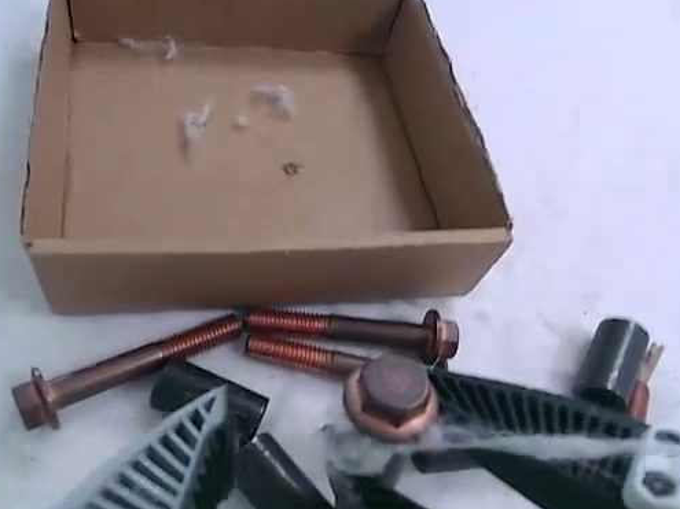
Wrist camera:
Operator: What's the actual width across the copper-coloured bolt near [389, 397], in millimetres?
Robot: Probably around 20 mm.
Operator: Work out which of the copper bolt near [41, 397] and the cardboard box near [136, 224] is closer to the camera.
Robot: The copper bolt is nearer the lens.
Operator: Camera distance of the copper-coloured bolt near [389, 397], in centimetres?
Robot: That's 13.6 cm.
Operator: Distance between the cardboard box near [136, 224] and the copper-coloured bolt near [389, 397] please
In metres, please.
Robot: That's roughly 0.137 m.
